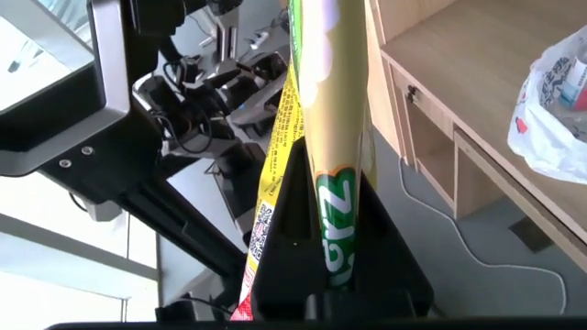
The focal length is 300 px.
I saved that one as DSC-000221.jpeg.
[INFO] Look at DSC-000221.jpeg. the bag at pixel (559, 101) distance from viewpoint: 491 millimeters
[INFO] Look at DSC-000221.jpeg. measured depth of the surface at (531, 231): 1046 millimeters
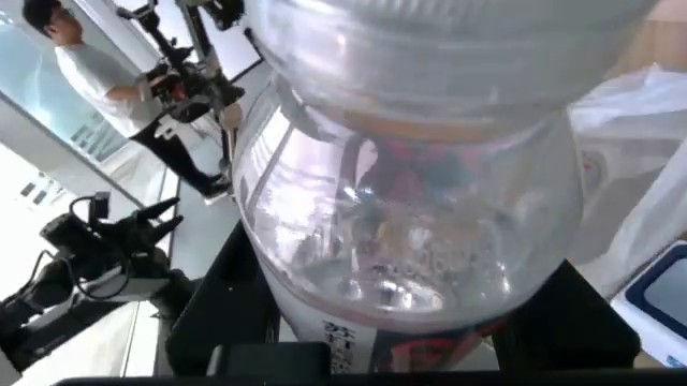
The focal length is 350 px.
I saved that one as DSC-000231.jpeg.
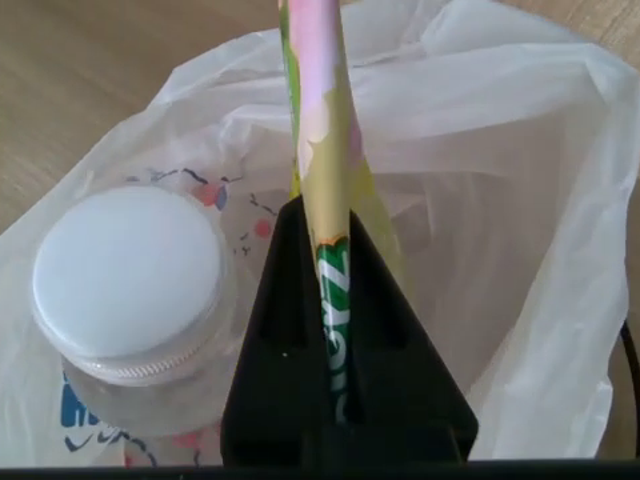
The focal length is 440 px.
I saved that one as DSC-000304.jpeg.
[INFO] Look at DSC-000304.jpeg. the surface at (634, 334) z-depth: 303 millimeters
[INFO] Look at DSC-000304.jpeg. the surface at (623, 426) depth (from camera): 275 millimeters
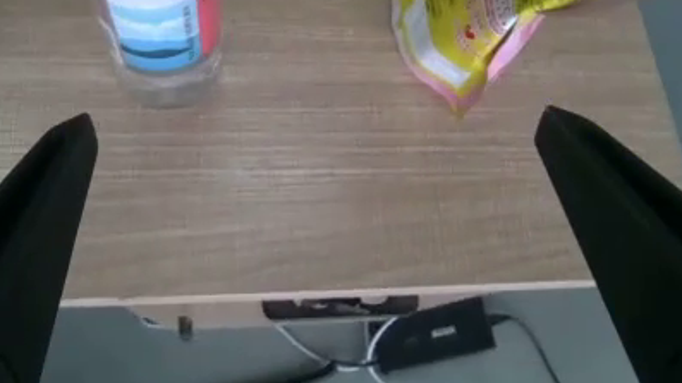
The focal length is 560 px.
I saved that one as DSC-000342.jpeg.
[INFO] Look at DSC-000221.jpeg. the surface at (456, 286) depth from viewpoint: 1073 millimeters
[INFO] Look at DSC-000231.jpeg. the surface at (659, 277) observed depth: 359 millimeters
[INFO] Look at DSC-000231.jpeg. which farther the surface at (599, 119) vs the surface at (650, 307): The surface at (599, 119)
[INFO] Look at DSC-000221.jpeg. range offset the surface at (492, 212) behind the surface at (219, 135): 482 millimeters
